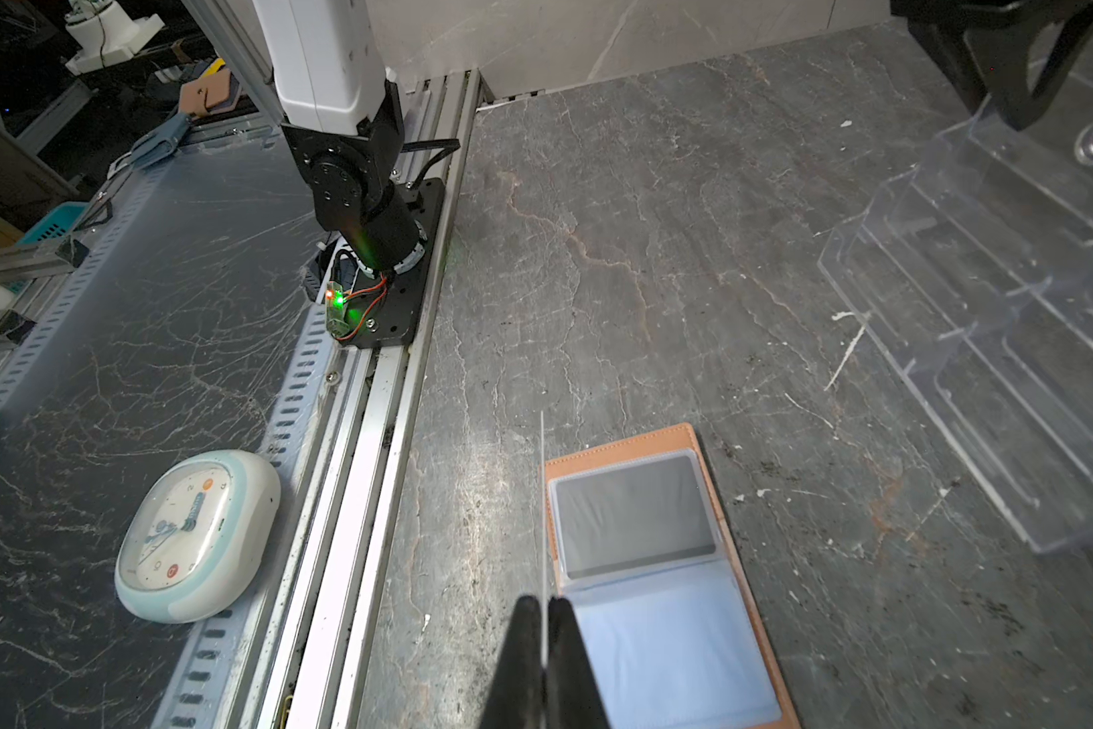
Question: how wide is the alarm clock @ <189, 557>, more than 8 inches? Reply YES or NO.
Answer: NO

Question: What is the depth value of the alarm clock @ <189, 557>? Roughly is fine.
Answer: The depth is 0.29 meters.

